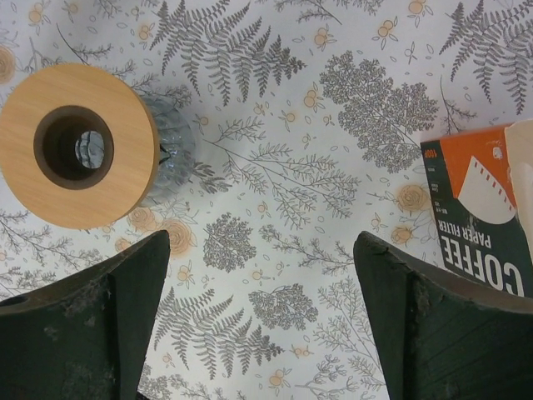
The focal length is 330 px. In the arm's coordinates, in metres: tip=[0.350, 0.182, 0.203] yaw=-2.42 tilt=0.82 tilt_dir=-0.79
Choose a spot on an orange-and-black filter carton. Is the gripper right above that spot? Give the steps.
Orange-and-black filter carton: at (475, 217)
Going straight down, the gripper lands at: (273, 206)
Gap right in the picture: about 0.163 m
Gap up in the picture: about -0.004 m
Picture right, in the arm's axes = (cos(yaw), sin(yaw)) = (cos(-2.42), sin(-2.42)) = (-0.751, -0.661)
Picture up, in the arm's axes = (-sin(yaw), cos(yaw)) = (0.661, -0.751)
Move = gap right * picture right + gap up * picture up = 0.163 * (-0.751, -0.661) + (-0.004) * (0.661, -0.751) = (-0.125, -0.105) m
Goal = tip + move = (0.350, 0.182) + (-0.125, -0.105) = (0.225, 0.077) m
Length of the move = sqrt((-0.125)^2 + (-0.105)^2) = 0.163 m
Lined up (within 0.02 m)? 0.163 >= 0.02, so no
